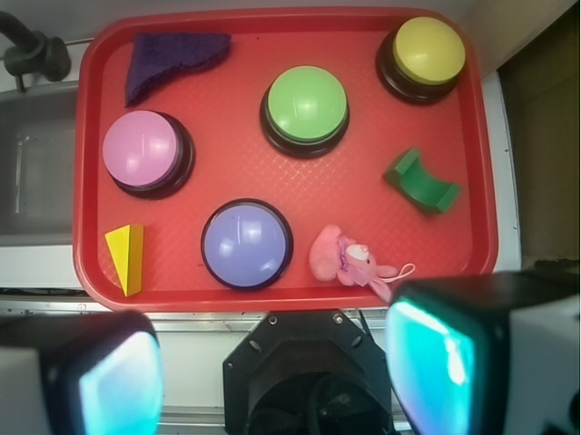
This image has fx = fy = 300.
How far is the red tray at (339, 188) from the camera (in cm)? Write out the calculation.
Actual size ≈ 39.9 cm
Opposite edges: (76, 165), (489, 153)
Size in the image = √((489 - 76)² + (165 - 153)²) = 413 px
Distance = focal length × actual size / size in the image = 300 × 39.9 / 413 = 29.0 cm
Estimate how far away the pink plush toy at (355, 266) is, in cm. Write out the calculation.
Actual size ≈ 7.7 cm
Opposite edges: (312, 244), (386, 282)
Size in the image = √((386 - 312)² + (282 - 244)²) = 83 px
Distance = focal length × actual size / size in the image = 300 × 7.7 / 83 = 27.8 cm
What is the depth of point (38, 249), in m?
0.288
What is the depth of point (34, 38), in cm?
25.0
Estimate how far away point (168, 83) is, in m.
0.299
